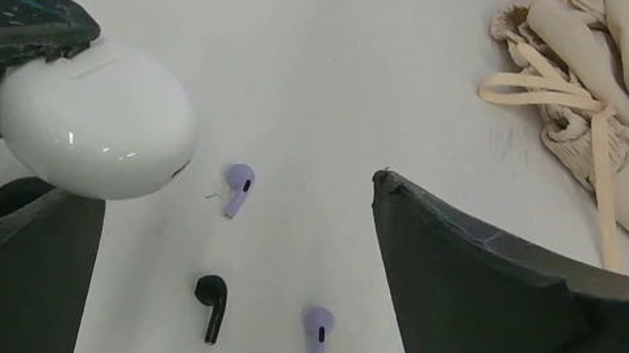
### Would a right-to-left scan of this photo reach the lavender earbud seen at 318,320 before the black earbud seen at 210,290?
yes

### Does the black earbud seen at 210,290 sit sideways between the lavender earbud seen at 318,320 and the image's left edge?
yes

